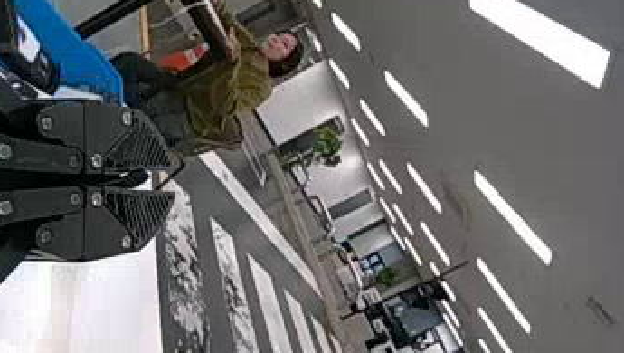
Tell me which of the spot at (x=407, y=265) and the spot at (x=621, y=352) is more distant from the lens. The spot at (x=407, y=265)
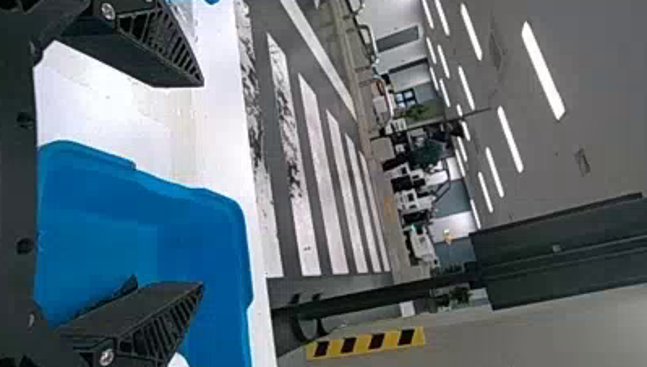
Tell me which of the spot at (x=607, y=233) and the spot at (x=57, y=107) is more distant from the lens. The spot at (x=607, y=233)
